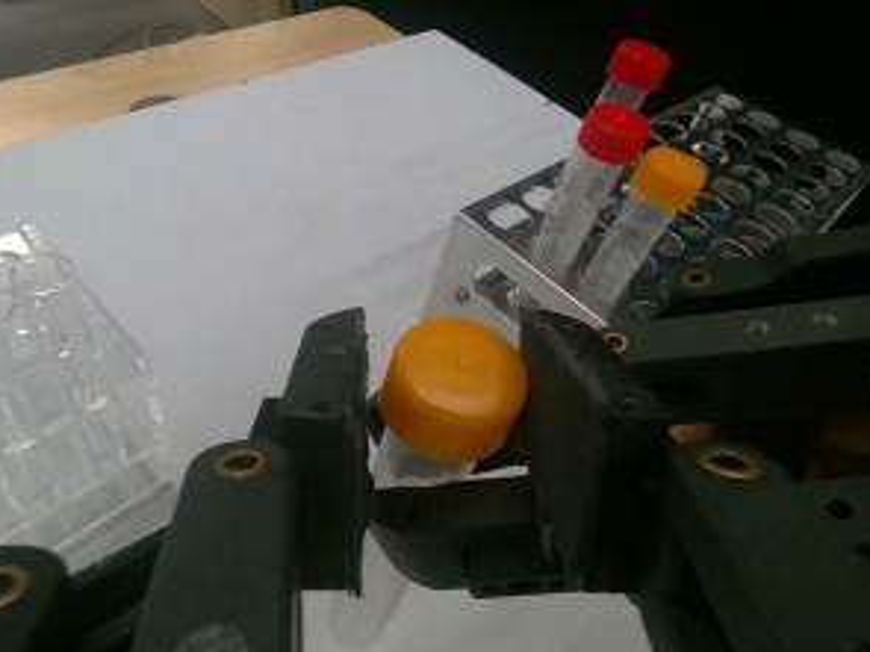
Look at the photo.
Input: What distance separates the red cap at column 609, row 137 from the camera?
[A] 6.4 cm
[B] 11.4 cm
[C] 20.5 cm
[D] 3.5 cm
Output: [C] 20.5 cm
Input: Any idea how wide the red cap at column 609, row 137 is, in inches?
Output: 0.8 in
